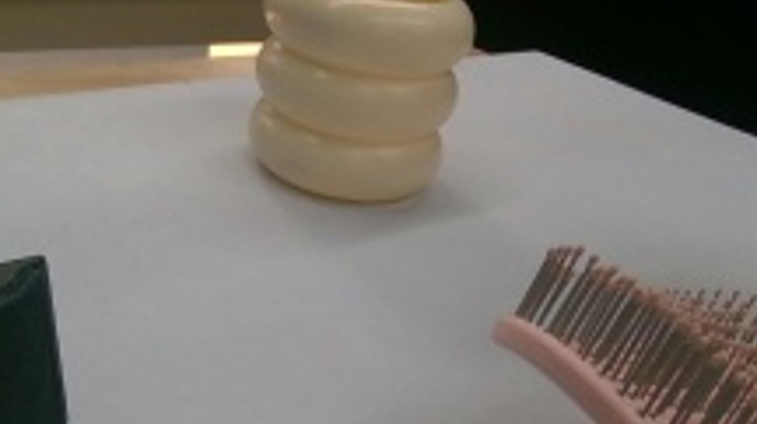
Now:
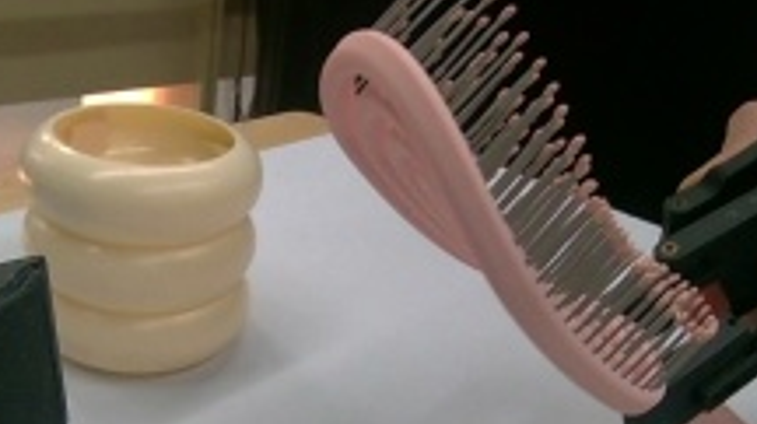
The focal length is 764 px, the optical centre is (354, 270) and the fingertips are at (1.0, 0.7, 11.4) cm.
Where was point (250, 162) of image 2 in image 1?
[465, 15]
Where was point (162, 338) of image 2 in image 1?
[366, 168]
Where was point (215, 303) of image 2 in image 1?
[414, 144]
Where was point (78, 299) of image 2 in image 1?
[300, 122]
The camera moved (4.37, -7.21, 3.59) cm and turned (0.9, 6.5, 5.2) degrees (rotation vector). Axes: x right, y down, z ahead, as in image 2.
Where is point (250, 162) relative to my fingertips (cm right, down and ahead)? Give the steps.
Same point in image 1: (465, 15)
Lens distortion: small
With the camera's turn undone = (465, 15) rotated by (-0.9, -6.5, -5.2) degrees = (355, 25)
Parallax in y = 25 - 162 = -137 px
Pixels from centre = 25 - 270 = -245 px
Depth = (focal length * move down - pixels from centre * move ahead) / parallax = (764 * (-7.21) - (-245) * 3.59) / (-137) = (-5508.44 - (-879.55)) / (-137) = -4628.89 / (-137) = 33.8 cm
Right of the camera = (x - centre x) * depth / focal length = (250 - 354) * 33.8 / 764 = -4.6 cm
Down from the camera = (y - centre y) * depth / focal length = (162 - 270) * 33.8 / 764 = -4.8 cm
From the fingertips = (right, down, depth) - fingertips = (-4.6, -4.8, 33.8) - (1.0, 0.7, 11.4) = (-5.6, -5.5, 22.4) cm
Between the fingers? no
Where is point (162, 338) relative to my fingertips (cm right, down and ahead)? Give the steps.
Same point in image 1: (366, 168)
Lens distortion: small
With the camera's turn undone = (366, 168) rotated by (-0.9, -6.5, -5.2) degrees = (270, 183)
Parallax in y = 183 - 338 = -155 px
Pixels from centre = 183 - 270 = -87 px
Depth = (focal length * move down - pixels from centre * move ahead) / parallax = (764 * (-7.21) - (-87) * 3.59) / (-155) = (-5508.44 - (-312.33)) / (-155) = -5196.11 / (-155) = 33.5 cm
Right of the camera = (x - centre x) * depth / focal length = (162 - 354) * 33.5 / 764 = -8.4 cm
Down from the camera = (y - centre y) * depth / focal length = (338 - 270) * 33.5 / 764 = 3.0 cm
From the fingertips = (right, down, depth) - fingertips = (-8.4, 3.0, 33.5) - (1.0, 0.7, 11.4) = (-9.4, 2.3, 22.1) cm
Between the fingers? no
